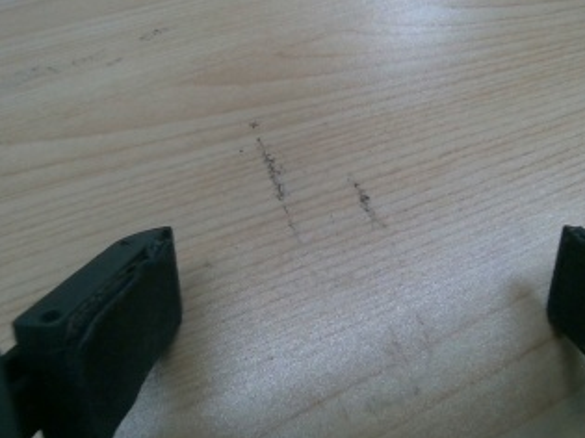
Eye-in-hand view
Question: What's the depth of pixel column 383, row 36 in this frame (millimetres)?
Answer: Pixel column 383, row 36 sits about 141 millimetres away.

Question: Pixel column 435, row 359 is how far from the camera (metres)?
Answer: Roughly 0.091 metres.

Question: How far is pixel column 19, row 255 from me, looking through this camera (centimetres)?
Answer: It's about 11.3 centimetres away.

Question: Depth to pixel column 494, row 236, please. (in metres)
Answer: That's 0.104 metres.

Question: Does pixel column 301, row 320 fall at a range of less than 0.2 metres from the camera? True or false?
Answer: true

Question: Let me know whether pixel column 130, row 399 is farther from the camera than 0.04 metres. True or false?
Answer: true

